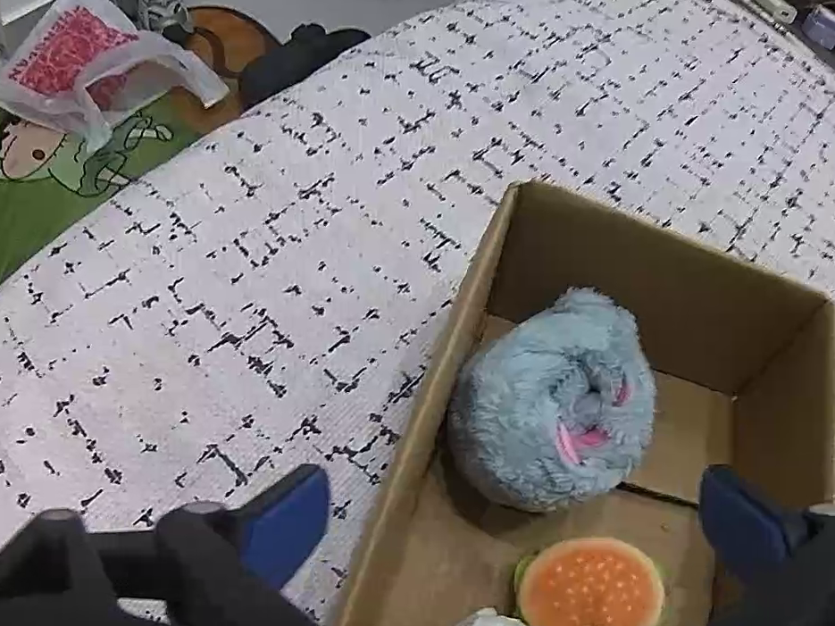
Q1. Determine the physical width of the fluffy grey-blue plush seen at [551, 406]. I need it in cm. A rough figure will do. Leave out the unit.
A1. 9

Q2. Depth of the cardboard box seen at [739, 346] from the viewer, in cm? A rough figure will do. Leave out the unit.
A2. 31

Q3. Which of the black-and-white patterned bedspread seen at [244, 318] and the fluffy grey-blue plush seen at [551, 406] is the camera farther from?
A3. black-and-white patterned bedspread

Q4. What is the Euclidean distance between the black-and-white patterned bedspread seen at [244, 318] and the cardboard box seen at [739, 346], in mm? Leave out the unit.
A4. 236

